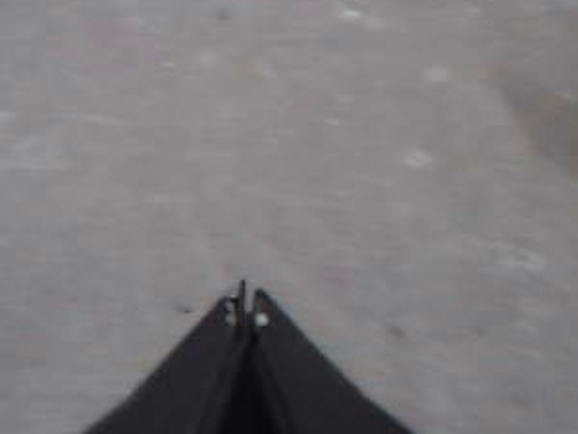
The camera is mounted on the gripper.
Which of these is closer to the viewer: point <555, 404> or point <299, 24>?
point <555, 404>
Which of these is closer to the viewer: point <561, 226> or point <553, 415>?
point <553, 415>
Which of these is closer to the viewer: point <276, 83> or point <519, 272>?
point <519, 272>
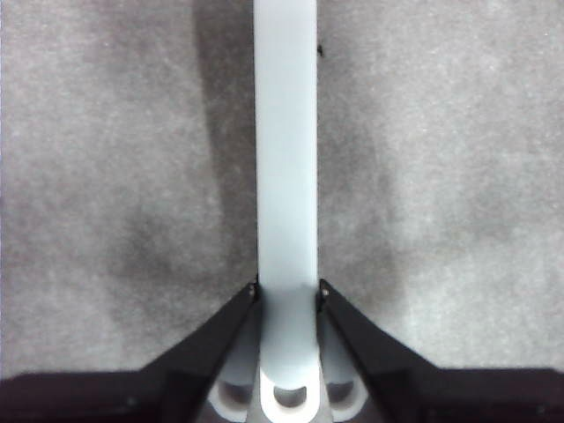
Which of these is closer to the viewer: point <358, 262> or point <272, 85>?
point <272, 85>
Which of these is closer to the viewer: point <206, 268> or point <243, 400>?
point <243, 400>
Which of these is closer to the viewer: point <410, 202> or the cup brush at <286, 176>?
cup brush at <286, 176>
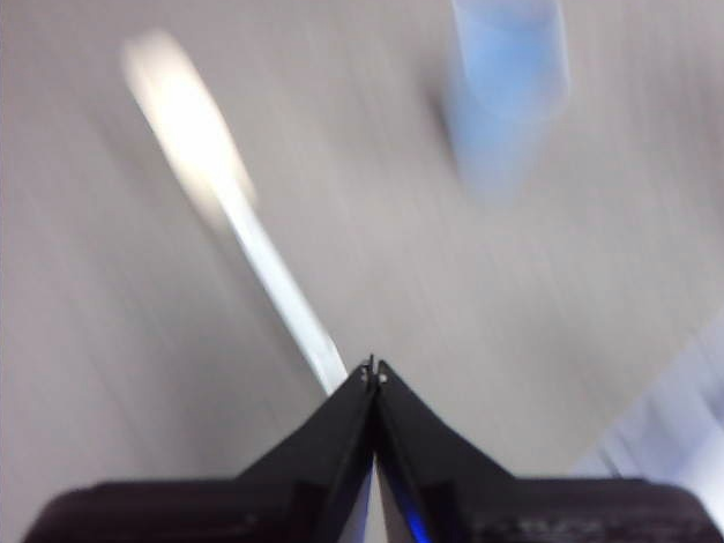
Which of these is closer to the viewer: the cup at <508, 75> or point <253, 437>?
point <253, 437>
